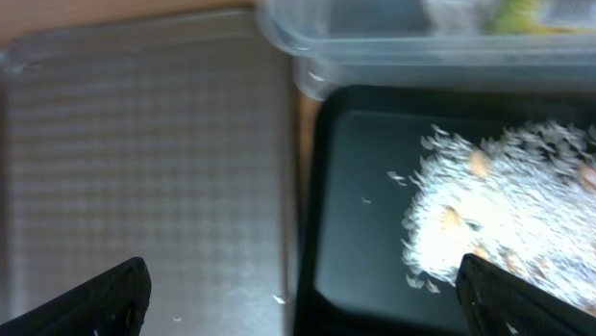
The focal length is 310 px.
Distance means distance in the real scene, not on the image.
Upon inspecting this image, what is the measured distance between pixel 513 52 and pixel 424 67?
0.050 meters

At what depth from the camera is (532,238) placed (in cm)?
20.5

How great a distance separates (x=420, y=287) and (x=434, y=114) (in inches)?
4.90

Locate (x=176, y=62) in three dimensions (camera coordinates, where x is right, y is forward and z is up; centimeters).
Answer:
(-10.2, 26.2, 8.9)

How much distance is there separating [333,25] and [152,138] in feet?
0.574

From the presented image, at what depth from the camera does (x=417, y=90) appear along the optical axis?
0.701 ft

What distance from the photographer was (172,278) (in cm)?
26.7

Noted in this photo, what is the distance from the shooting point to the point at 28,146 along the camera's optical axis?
0.964ft

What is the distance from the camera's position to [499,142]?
20.9 centimetres

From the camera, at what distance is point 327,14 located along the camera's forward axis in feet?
0.755

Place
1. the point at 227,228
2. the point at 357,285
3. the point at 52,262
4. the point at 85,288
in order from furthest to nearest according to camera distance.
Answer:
the point at 52,262 → the point at 227,228 → the point at 357,285 → the point at 85,288

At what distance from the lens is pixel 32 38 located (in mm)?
291

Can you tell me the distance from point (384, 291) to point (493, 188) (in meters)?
0.106

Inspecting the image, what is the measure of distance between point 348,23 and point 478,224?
0.550 feet

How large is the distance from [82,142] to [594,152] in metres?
0.395

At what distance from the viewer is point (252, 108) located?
0.249 m

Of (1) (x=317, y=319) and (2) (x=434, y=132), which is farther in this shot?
(1) (x=317, y=319)

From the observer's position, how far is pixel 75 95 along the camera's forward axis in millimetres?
283

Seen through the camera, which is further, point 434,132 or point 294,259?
point 294,259

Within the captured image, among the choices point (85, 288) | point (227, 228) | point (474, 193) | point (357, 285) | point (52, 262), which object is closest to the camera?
point (85, 288)

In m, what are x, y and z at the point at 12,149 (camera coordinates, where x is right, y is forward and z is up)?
(-0.276, 0.297, 0.018)

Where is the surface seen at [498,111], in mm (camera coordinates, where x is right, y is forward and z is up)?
(132, 205, 37)

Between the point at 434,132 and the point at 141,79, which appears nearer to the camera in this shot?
the point at 434,132
